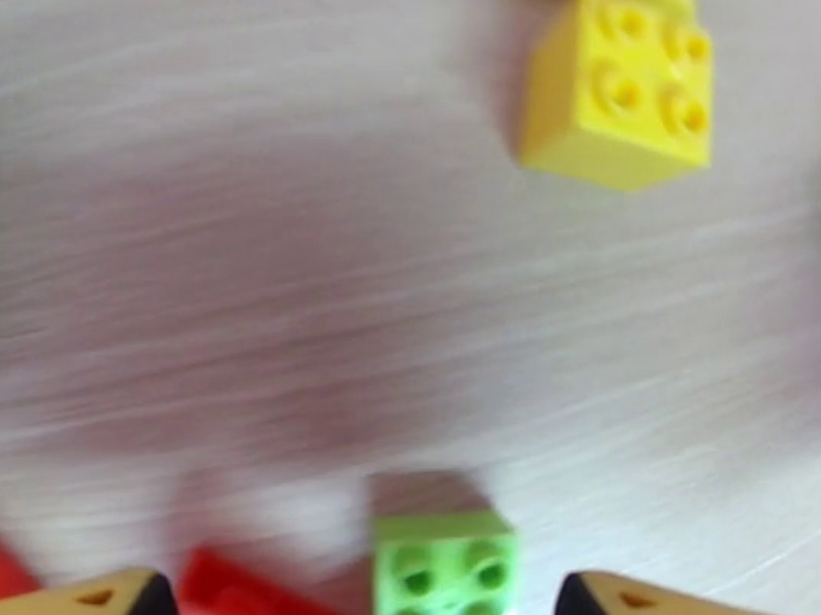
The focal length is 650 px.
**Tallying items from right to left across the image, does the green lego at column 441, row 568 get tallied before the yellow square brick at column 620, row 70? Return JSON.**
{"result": "no"}

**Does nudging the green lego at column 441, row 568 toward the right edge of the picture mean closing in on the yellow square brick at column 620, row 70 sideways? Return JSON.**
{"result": "yes"}

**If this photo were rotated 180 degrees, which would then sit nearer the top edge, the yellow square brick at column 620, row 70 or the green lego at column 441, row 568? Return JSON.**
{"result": "the green lego"}

